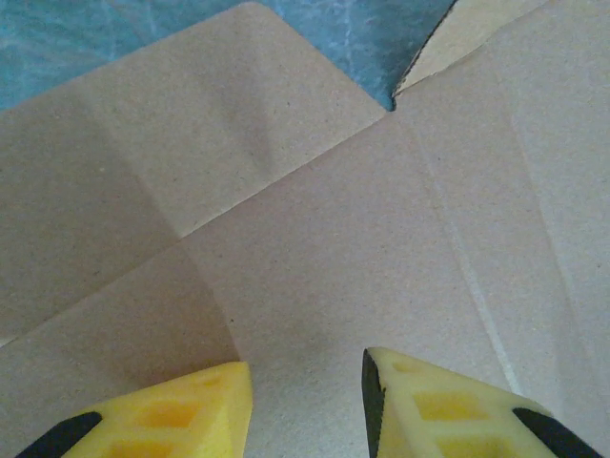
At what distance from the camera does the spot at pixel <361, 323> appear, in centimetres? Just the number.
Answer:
10.4
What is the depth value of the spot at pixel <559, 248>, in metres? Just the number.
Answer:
0.131
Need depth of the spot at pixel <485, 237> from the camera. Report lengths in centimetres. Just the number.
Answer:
11.7
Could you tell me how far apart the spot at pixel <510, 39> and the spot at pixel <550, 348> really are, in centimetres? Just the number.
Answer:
10.6
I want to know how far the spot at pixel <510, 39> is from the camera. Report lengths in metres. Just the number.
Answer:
0.112
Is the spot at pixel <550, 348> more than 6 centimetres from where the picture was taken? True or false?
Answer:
true
